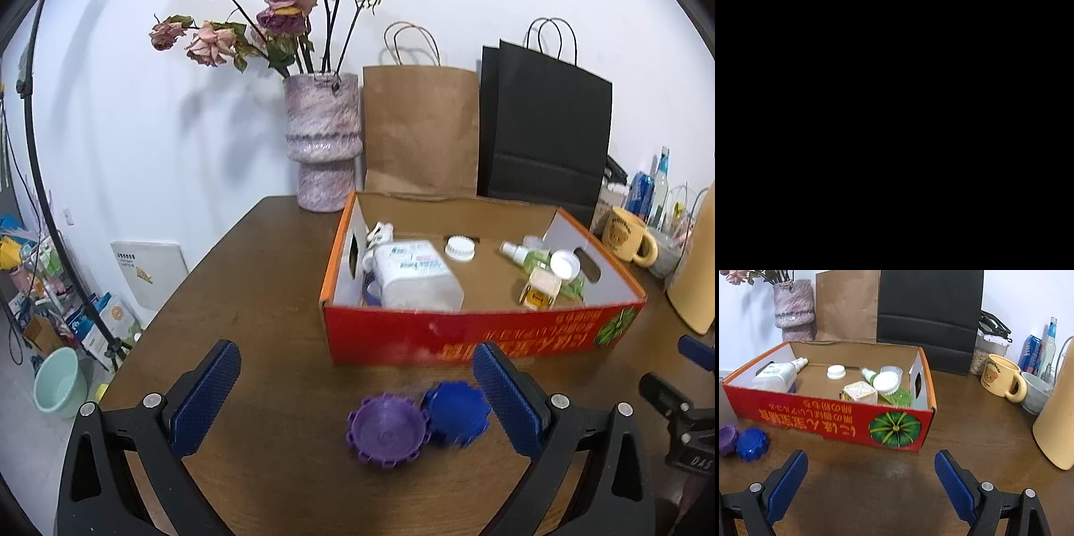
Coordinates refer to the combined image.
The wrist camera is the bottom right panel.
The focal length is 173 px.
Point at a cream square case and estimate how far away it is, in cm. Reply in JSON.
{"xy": [860, 392], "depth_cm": 25.8}
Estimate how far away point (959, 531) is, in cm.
12.0
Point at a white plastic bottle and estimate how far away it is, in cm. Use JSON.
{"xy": [775, 376], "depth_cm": 24.4}
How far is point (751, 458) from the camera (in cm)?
17.8
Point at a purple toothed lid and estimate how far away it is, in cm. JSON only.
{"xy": [724, 435], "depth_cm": 18.7}
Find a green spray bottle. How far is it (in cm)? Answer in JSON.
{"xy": [894, 392], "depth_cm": 26.6}
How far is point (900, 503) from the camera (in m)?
0.153
